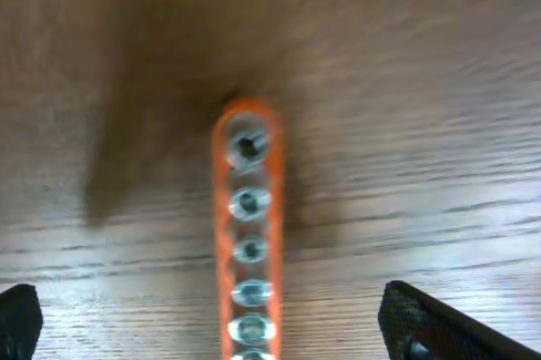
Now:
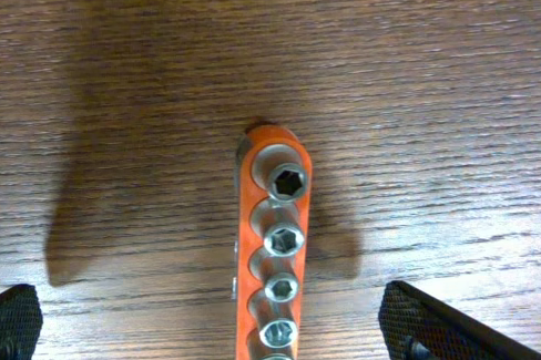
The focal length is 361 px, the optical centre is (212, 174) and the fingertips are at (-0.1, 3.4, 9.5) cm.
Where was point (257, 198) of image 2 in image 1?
[227, 167]
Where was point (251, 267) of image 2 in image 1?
[227, 234]
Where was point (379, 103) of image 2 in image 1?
[348, 72]
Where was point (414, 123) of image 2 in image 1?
[386, 91]
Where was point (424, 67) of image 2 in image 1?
[390, 36]
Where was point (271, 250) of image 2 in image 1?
[240, 217]
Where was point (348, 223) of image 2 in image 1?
[327, 192]
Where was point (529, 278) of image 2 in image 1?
[515, 247]
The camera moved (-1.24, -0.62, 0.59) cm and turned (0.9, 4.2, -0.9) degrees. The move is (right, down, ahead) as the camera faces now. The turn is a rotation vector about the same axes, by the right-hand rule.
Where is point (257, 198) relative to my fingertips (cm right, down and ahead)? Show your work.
Same point in image 1: (227, 167)
Lens distortion: small
With the camera's turn undone = (227, 167) rotated by (-0.9, -4.2, 0.9) degrees = (201, 173)
Disparity in x = 201 - 257 = -56 px
Pixels from centre = 201 - 212 = -11 px
Depth = (focal length * move right - pixels from centre * move ahead) / disparity = (361 * (-1.24) - (-11) * 0.59) / (-56) = (-447.64 - (-6.49)) / (-56) = -441.15 / (-56) = 7.9 cm
Right of the camera = (x - centre x) * depth / focal length = (257 - 212) * 7.9 / 361 = 1.0 cm
Down from the camera = (y - centre y) * depth / focal length = (198 - 174) * 7.9 / 361 = 0.5 cm
Offset = (right, down, depth) - fingertips = (1.0, 0.5, 7.9) - (-0.1, 3.4, 9.5) = (1.1, -2.9, -1.6) cm
Would the fingertips close on that exact spot? no
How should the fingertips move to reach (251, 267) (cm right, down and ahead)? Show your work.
Same point in image 1: (227, 234)
Lens distortion: small
With the camera's turn undone = (227, 234) rotated by (-0.9, -4.2, 0.9) degrees = (200, 240)
Disparity in x = 200 - 251 = -51 px
Pixels from centre = 200 - 212 = -12 px
Depth = (focal length * move right - pixels from centre * move ahead) / disparity = (361 * (-1.24) - (-12) * 0.59) / (-51) = (-447.64 - (-7.08)) / (-51) = -440.56 / (-51) = 8.6 cm
Right of the camera = (x - centre x) * depth / focal length = (251 - 212) * 8.6 / 361 = 0.9 cm
Down from the camera = (y - centre y) * depth / focal length = (267 - 174) * 8.6 / 361 = 2.2 cm
Offset = (right, down, depth) - fingertips = (0.9, 2.2, 8.6) - (-0.1, 3.4, 9.5) = (1.0, -1.2, -0.9) cm
Would the fingertips close on that exact spot? maybe
